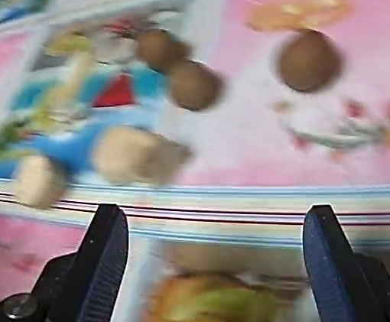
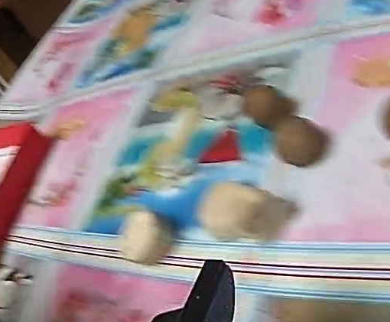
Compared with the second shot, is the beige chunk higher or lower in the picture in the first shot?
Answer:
higher
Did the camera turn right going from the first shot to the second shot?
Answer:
no
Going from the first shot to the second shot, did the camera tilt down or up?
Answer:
up
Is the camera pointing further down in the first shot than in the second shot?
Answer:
yes
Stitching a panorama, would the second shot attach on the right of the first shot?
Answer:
no
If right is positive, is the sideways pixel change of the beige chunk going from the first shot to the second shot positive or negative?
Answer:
positive
